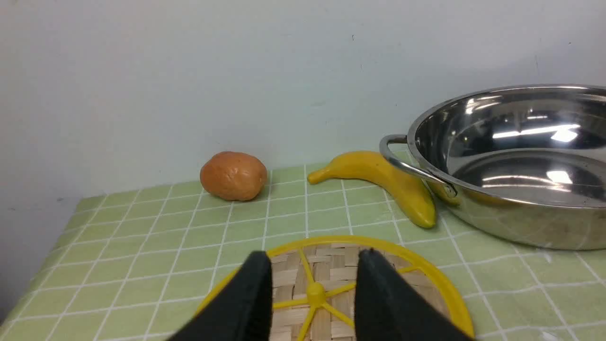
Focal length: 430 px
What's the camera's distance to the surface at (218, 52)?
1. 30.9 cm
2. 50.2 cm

2

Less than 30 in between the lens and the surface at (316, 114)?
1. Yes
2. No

1

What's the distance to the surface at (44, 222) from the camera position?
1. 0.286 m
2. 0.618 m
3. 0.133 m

2

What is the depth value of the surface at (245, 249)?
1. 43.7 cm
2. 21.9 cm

1

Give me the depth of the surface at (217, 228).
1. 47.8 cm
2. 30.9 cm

1

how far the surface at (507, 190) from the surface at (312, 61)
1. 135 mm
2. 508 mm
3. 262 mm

3

